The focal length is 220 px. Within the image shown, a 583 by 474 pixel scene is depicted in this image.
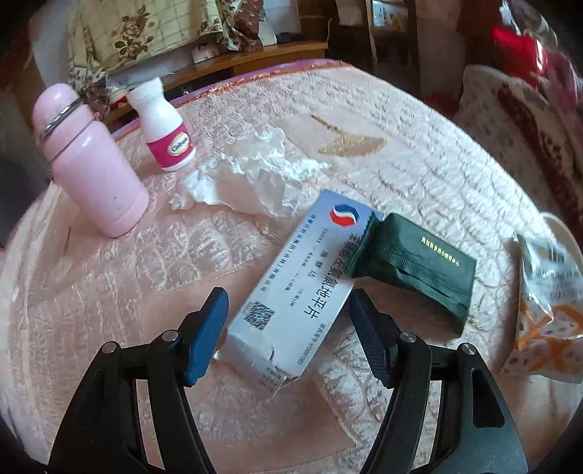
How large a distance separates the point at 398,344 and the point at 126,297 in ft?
0.613

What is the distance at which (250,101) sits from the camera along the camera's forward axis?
1.011 feet

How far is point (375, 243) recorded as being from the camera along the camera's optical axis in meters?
0.102

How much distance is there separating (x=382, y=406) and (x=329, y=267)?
0.278 feet

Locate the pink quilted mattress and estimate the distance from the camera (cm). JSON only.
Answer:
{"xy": [401, 153], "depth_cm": 19.2}

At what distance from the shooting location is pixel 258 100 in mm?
305

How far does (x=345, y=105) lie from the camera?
10.33 inches

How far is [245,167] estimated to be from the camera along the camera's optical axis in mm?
159

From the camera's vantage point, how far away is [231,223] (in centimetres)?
16.9

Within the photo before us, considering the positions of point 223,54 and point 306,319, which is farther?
point 223,54

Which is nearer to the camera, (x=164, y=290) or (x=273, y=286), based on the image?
(x=273, y=286)

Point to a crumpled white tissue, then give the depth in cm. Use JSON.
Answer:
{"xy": [248, 175], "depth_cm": 15.5}

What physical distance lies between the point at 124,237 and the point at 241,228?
5.11 inches

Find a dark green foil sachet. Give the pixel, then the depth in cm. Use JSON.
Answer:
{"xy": [415, 270], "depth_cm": 9.4}

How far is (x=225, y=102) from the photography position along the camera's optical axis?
1.062 feet

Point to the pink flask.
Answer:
(87, 160)

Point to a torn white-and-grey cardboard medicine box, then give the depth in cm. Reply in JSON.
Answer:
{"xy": [295, 288], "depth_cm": 11.2}

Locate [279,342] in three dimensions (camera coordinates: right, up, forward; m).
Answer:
(-0.004, -0.049, 0.097)

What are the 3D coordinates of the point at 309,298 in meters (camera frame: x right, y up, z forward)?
(0.010, -0.030, 0.108)

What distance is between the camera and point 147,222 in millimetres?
185

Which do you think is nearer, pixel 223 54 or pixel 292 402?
pixel 292 402

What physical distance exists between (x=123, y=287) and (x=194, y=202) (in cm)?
9.8
